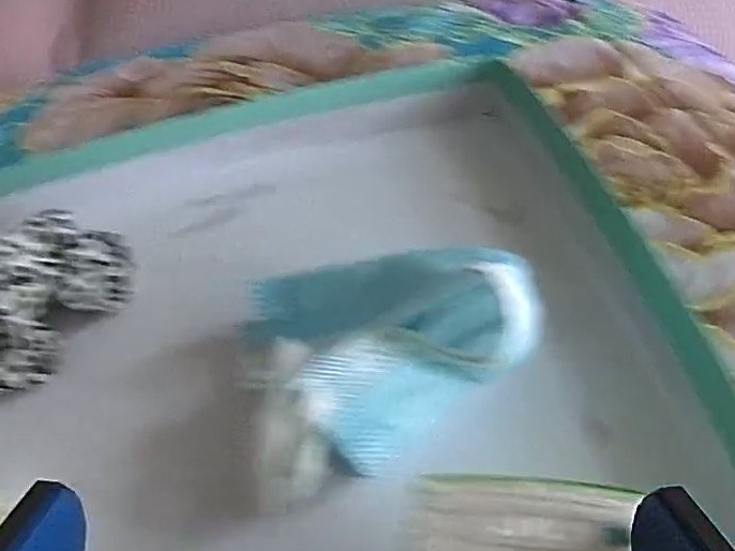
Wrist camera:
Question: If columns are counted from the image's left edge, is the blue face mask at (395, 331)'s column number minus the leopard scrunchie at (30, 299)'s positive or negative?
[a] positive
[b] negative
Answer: [a]

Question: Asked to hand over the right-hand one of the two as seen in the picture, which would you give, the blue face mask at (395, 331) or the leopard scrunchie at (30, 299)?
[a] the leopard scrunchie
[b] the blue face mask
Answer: [b]

